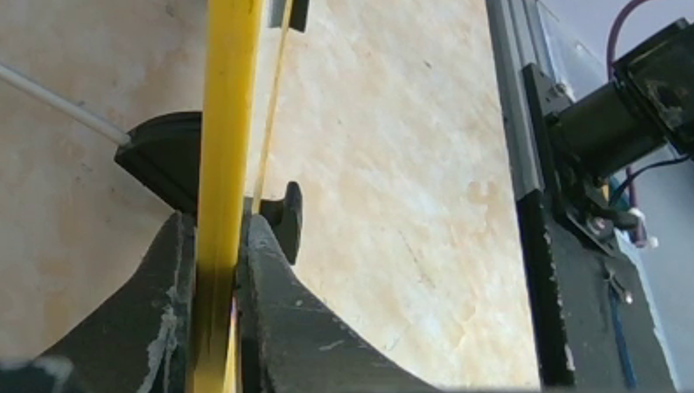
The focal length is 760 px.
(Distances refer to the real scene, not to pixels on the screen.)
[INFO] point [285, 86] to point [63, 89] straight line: 138 millimeters.
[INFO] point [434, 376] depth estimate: 346 millimeters.
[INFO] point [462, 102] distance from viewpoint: 546 millimeters.
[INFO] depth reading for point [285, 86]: 376 millimeters.
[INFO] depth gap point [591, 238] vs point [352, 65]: 111 millimeters.
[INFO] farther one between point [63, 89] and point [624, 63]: Point [624, 63].
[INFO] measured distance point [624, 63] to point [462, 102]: 128 millimeters.
